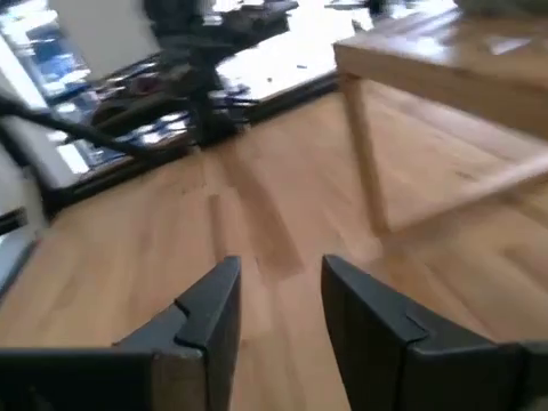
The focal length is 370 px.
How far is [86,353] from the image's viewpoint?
0.034 m

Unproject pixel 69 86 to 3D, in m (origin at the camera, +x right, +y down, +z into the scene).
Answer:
(-1.846, -1.075, 3.210)

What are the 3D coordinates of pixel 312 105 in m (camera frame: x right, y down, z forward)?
(0.072, -0.191, 0.718)

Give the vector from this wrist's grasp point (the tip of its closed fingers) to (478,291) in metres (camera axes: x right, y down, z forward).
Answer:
(0.140, 0.042, 0.160)

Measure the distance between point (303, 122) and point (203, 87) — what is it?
0.198 meters

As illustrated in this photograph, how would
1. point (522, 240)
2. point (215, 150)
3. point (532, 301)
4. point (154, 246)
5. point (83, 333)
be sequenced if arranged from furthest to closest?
1. point (215, 150)
2. point (154, 246)
3. point (83, 333)
4. point (522, 240)
5. point (532, 301)

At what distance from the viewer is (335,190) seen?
0.441m

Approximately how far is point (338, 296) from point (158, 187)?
0.601 m

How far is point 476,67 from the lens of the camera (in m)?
0.141

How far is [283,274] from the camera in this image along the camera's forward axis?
35.0cm

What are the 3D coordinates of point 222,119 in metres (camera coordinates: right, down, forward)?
(-0.101, -0.166, 0.712)

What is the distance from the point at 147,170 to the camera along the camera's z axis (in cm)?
74.2

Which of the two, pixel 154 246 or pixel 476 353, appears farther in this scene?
pixel 154 246

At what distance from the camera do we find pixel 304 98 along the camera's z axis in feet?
2.465

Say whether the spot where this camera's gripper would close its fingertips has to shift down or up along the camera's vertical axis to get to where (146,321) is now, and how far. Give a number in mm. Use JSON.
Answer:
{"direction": "down", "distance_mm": 96}

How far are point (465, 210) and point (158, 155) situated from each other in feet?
1.878

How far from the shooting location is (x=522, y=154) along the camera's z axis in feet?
1.235

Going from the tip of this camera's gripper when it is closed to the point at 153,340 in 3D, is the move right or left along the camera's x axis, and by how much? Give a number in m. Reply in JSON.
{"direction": "left", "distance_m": 0.022}

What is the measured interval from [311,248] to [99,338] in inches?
9.03

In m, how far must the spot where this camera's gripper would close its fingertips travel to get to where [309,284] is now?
0.225

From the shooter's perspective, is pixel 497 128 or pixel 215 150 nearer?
pixel 497 128

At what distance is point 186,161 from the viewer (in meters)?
0.706

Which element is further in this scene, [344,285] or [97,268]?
[97,268]

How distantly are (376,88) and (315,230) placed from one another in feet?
1.273

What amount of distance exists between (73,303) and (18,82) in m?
3.508

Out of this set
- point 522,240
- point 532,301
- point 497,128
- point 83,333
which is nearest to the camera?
point 532,301

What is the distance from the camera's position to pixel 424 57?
0.167m
